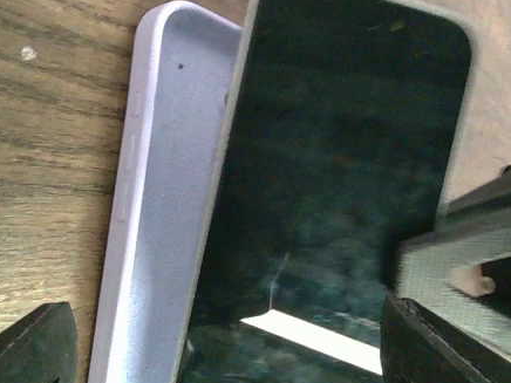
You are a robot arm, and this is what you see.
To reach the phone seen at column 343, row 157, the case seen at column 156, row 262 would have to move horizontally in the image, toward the right.
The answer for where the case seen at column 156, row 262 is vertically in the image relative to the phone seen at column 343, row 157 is down.
